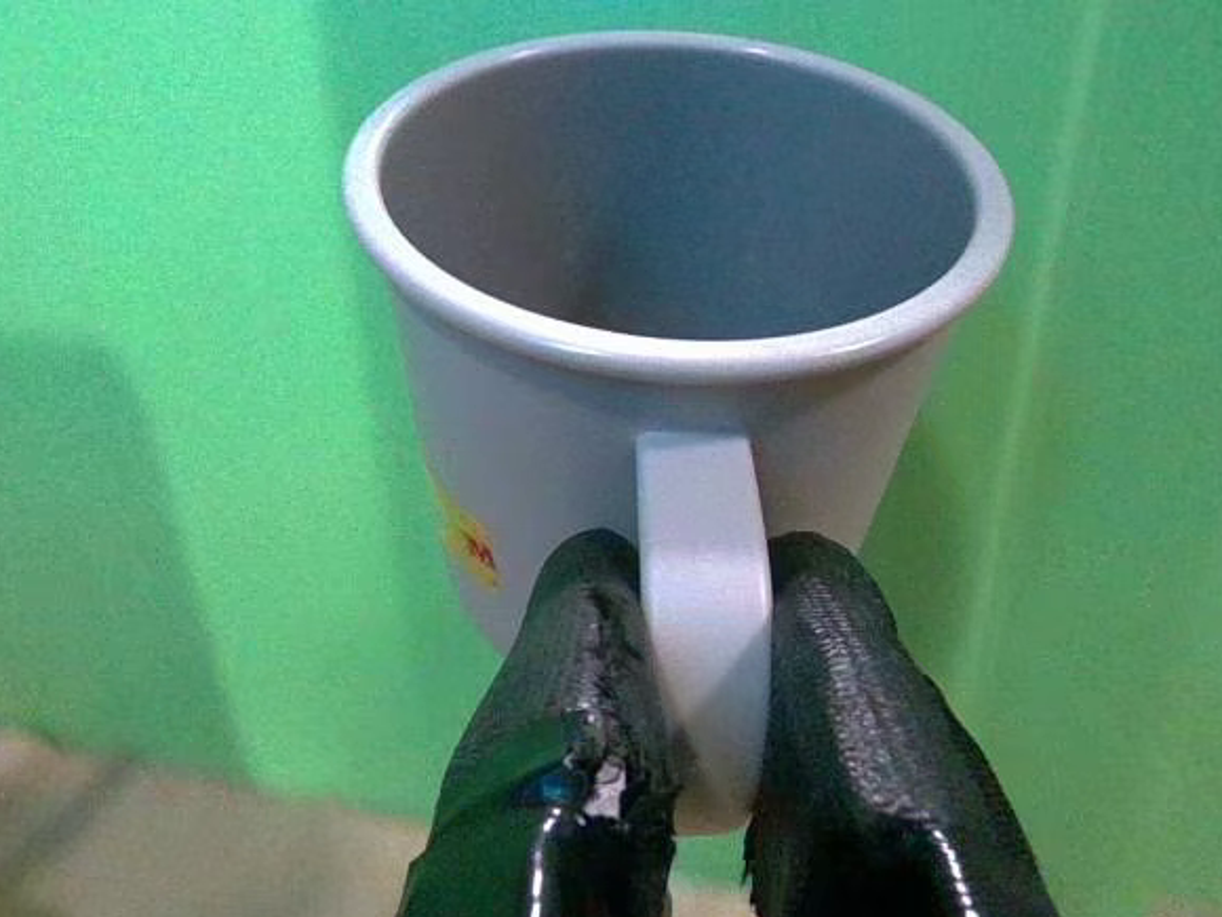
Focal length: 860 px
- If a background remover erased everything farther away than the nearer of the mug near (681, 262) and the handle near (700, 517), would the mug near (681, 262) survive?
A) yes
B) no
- B
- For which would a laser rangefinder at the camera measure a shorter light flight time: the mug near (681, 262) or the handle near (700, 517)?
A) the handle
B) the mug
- A
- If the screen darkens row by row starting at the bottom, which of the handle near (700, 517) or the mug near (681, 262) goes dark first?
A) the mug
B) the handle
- B
